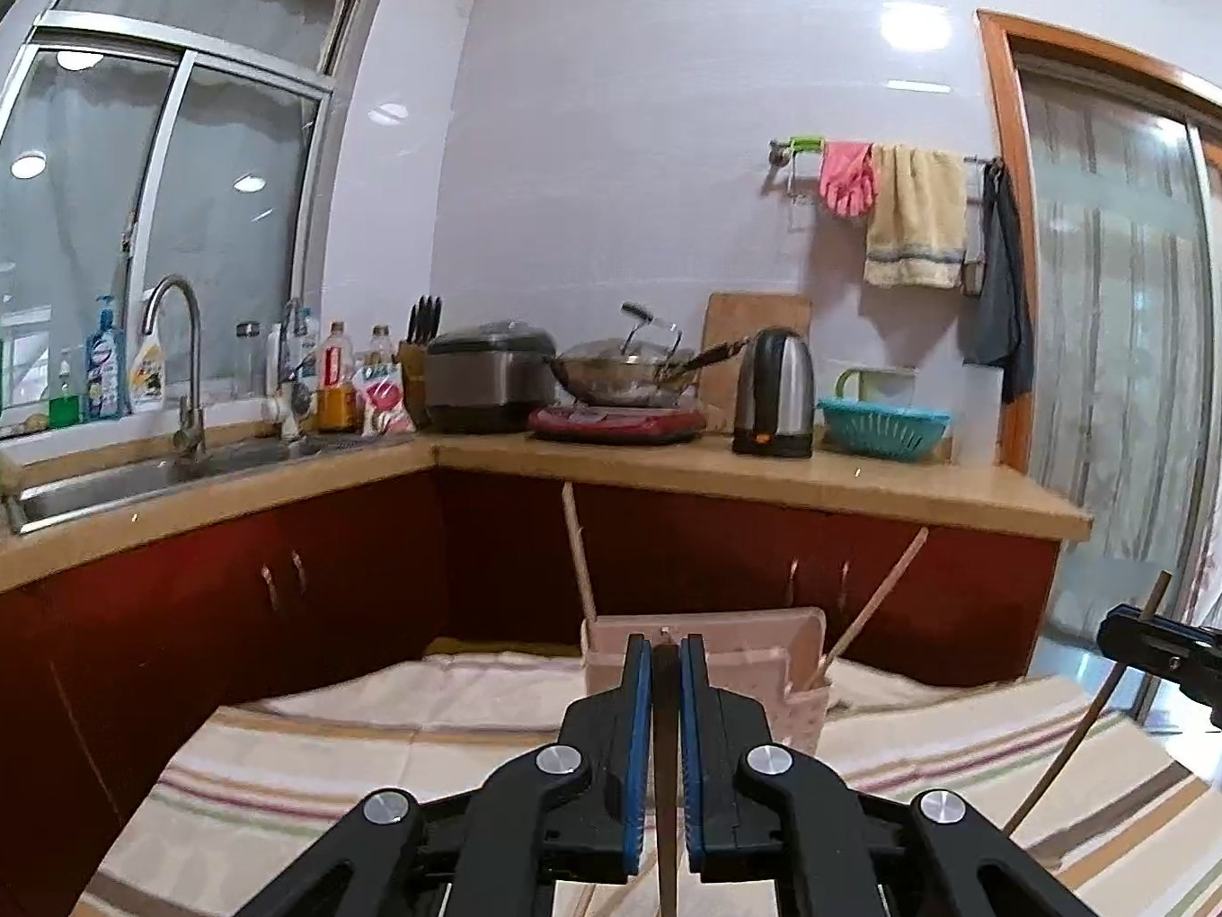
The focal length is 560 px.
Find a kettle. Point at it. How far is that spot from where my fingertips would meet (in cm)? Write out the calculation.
Where the fingertips would meet: pixel (666, 660), depth ≈ 13.1 cm
Kettle: pixel (773, 391), depth ≈ 91.3 cm
Forward = object depth - fingertip depth = 91.3 - 13.1 = 78.2 cm
Right of the fingertips ≈ 17.9 cm
Down from the fingertips ≈ -24.6 cm
Distance = √(forward² + right² + down²) = √(78.2² + 17.9² + (-24.6)²) = 83.9 cm
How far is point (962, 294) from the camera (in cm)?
111.0
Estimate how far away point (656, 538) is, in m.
0.877
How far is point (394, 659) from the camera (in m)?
0.922
